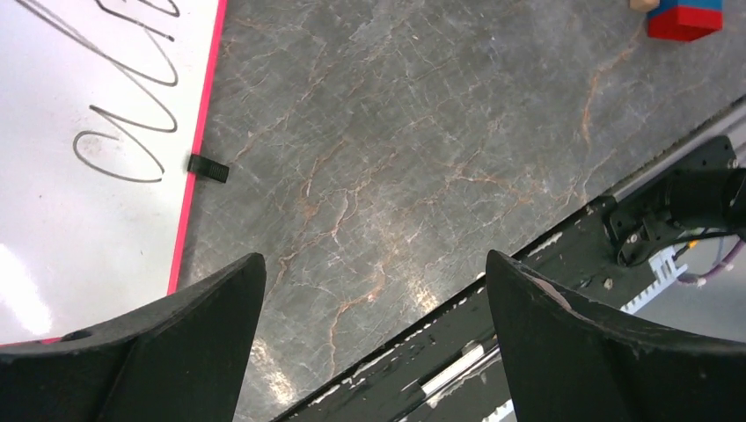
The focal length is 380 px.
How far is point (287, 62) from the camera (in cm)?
30.8
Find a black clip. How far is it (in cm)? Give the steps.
Position in the image: (206, 167)
Edges: (188, 161), (227, 176)
Size in the image = sqrt((227 - 188)^2 + (176 - 161)^2) = 42 px
True size: about 2.8 cm
Depth = focal length * true size / size in the image = 380 * 2.8 / 42 = 25.3 cm
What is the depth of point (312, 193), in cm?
31.7
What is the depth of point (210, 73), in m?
0.267
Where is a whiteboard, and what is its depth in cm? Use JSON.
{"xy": [107, 68], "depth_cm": 21.7}
